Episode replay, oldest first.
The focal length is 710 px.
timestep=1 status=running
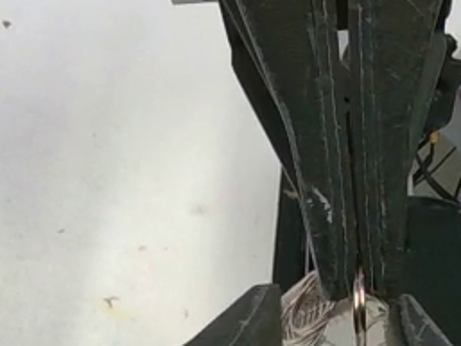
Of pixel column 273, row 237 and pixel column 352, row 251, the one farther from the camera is pixel column 273, row 237.
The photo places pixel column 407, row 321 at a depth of 11.7 cm.
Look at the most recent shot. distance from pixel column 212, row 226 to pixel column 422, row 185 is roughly 19.2 cm
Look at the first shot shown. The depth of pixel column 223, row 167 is 56.5 cm.
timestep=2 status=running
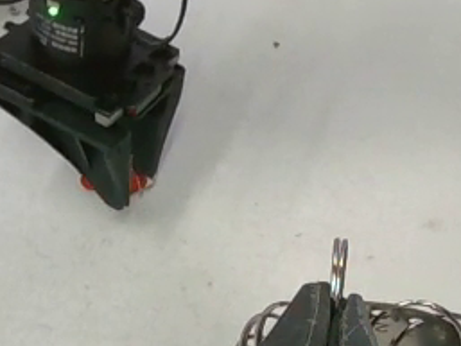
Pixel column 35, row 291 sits 49.8 cm from the camera.
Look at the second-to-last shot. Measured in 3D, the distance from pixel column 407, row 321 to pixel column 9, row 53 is 52.4 cm.
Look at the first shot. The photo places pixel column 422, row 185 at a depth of 59.5 cm.
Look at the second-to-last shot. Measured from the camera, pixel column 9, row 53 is 58.8 cm away.
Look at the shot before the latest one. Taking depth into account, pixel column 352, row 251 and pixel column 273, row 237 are 38.3 cm apart.
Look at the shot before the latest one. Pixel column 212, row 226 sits 52.9 cm from the camera.
